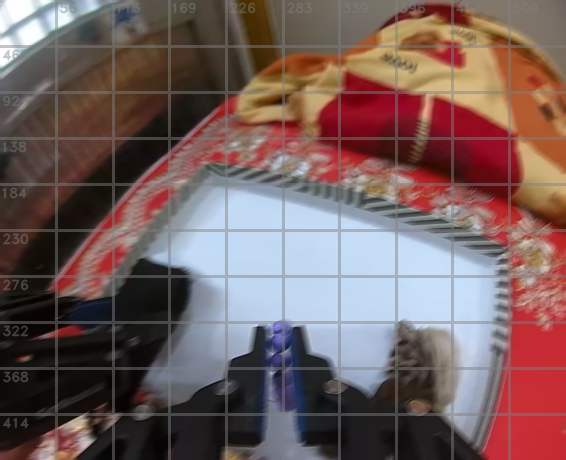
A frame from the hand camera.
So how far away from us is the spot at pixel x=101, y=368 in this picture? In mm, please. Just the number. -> 75
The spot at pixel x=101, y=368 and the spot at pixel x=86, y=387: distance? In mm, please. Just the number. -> 11
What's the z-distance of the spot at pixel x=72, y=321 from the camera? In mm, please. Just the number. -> 119
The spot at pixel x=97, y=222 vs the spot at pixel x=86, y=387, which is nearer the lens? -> spot at pixel x=86, y=387
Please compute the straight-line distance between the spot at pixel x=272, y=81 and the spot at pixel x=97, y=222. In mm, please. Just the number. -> 403
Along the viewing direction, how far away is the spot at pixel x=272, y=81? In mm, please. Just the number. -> 393
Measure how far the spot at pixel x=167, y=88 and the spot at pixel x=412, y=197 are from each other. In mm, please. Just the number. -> 503
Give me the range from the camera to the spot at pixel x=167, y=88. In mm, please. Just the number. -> 469
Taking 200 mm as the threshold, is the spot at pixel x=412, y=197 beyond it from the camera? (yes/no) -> yes
